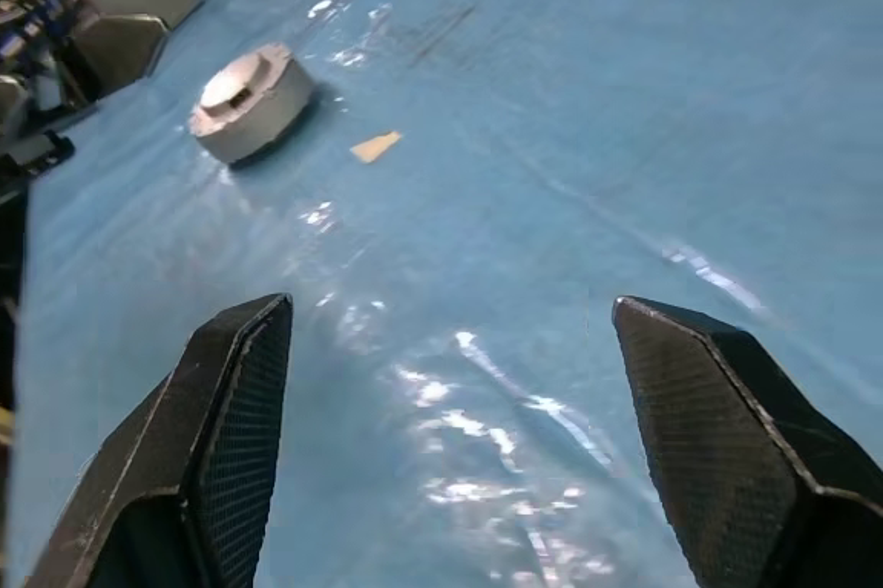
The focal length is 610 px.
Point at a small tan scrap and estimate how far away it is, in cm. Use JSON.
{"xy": [373, 147], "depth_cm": 33.5}
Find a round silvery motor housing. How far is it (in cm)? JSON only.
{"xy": [250, 103], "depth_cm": 37.1}
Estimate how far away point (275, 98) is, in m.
0.37
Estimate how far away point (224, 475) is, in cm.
6.9
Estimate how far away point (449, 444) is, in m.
0.20
